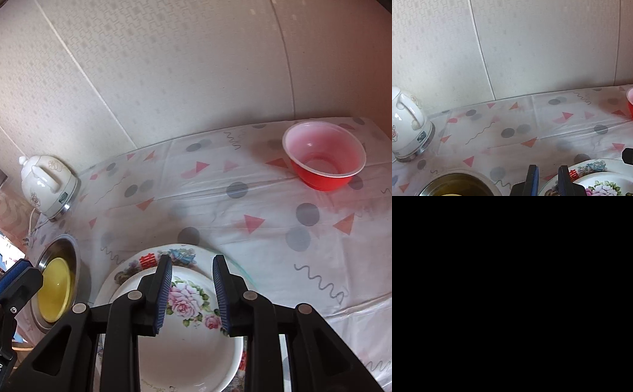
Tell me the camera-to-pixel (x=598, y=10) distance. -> 37.2 cm.
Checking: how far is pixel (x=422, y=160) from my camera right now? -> 35.2 cm.
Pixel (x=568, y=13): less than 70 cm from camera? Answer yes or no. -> Yes.
